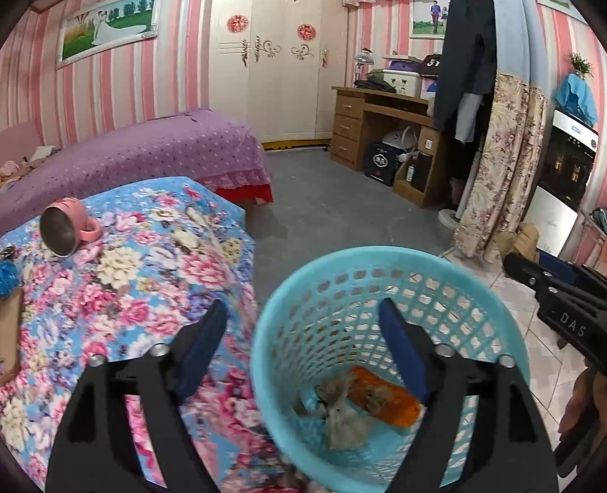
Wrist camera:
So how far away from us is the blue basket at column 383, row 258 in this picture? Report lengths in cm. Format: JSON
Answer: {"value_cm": 25.5}
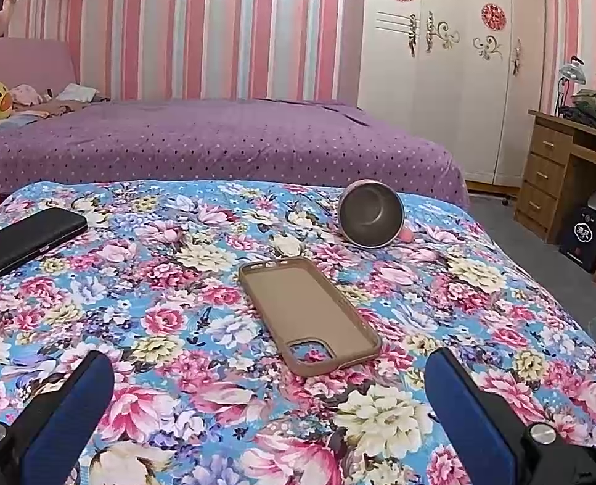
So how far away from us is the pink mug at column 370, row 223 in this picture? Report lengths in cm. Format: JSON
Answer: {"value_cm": 46.8}
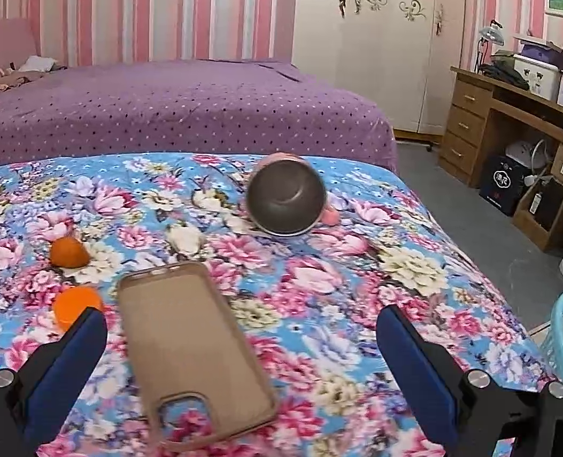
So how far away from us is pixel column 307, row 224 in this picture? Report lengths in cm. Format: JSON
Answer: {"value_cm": 33.0}
